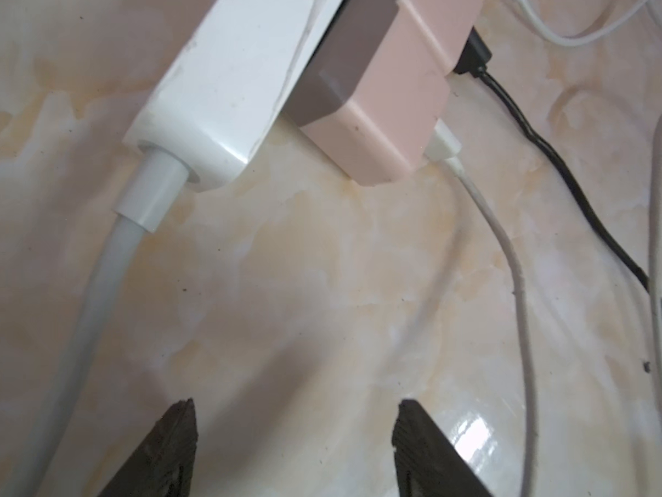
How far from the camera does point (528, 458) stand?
150 millimetres

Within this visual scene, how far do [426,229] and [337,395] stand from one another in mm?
64

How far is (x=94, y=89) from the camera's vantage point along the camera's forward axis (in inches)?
3.86

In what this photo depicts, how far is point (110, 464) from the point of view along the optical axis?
9.4cm

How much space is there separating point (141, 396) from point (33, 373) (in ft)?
0.089

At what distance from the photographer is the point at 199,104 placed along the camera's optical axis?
0.249 ft

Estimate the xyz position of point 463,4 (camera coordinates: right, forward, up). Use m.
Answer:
(0.045, 0.127, 0.079)

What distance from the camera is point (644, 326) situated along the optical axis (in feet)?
0.608

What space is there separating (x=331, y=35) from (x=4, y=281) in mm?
105

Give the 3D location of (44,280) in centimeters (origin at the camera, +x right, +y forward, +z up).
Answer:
(-7.6, 9.0, -0.8)

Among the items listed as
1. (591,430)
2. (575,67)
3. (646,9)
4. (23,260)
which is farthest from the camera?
(646,9)

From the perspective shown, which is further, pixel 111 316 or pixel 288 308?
pixel 288 308

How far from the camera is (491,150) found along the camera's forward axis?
6.32 inches

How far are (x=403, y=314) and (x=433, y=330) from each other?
1.3 centimetres

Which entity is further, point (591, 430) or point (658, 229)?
point (658, 229)

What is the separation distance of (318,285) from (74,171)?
3.14 inches

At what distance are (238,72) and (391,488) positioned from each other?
4.89 inches

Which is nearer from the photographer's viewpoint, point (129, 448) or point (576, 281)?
point (129, 448)

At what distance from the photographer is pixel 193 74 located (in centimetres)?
7.3

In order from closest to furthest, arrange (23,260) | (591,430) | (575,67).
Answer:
1. (23,260)
2. (591,430)
3. (575,67)

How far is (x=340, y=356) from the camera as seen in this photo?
0.123 metres

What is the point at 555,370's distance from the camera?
0.525 feet

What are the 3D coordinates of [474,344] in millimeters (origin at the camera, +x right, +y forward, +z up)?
(52, 145, -32)
